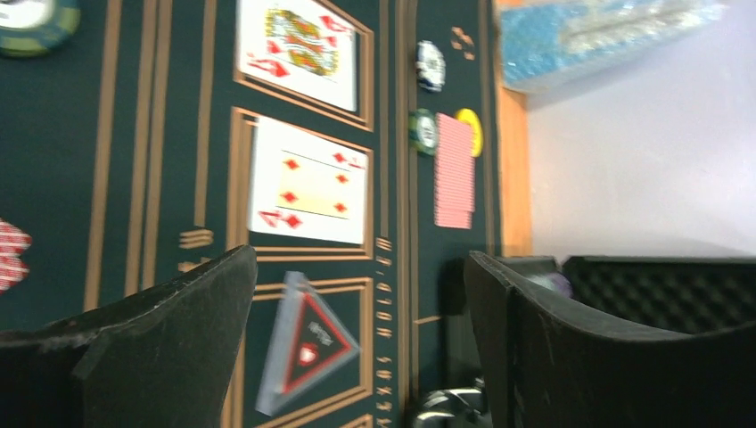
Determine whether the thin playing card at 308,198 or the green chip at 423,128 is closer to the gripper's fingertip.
the thin playing card
